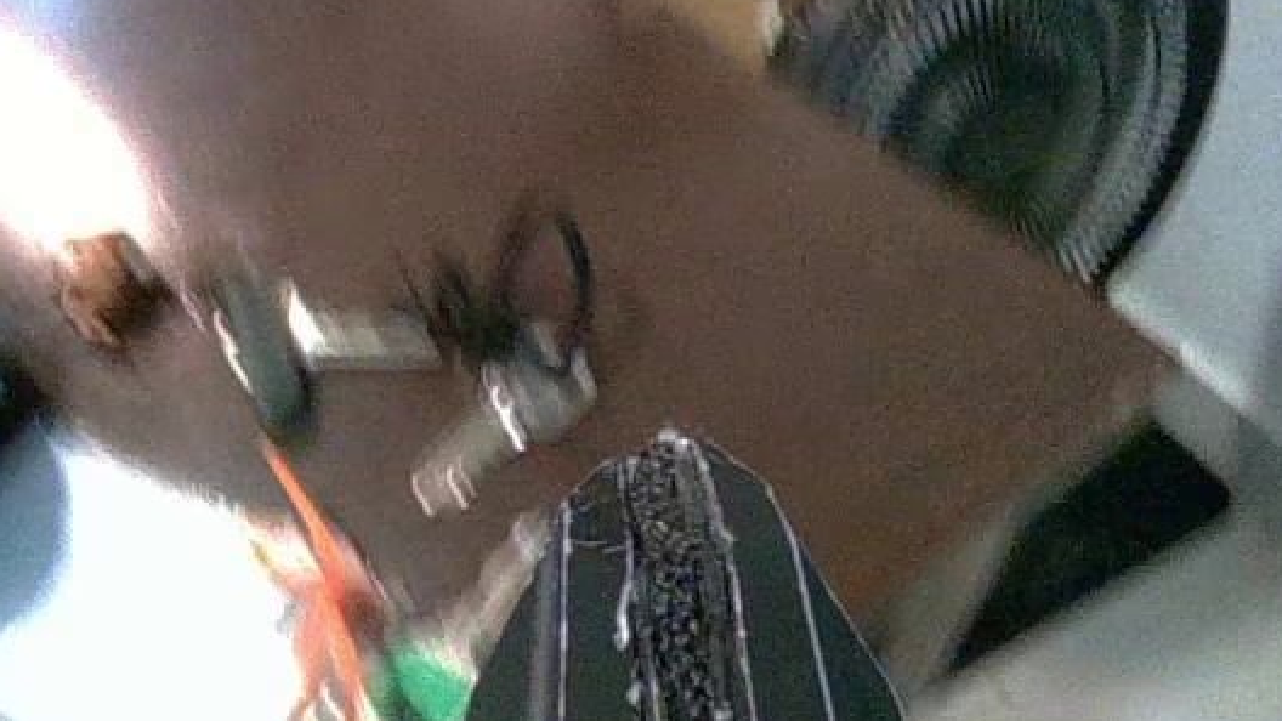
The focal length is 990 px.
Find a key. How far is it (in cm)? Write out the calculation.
Position in the image: (530, 401)
Edge pixels: (415, 497), (580, 351)
Size in the image = sqrt((580 - 415)**2 + (497 - 351)**2) = 220 px
Physical size ~ 4.7 cm
Depth = focal length * physical size / size in the image = 990 * 4.7 / 220 = 21.1 cm
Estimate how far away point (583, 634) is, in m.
0.077
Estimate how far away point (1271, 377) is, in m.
0.783
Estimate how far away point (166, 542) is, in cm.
19.9
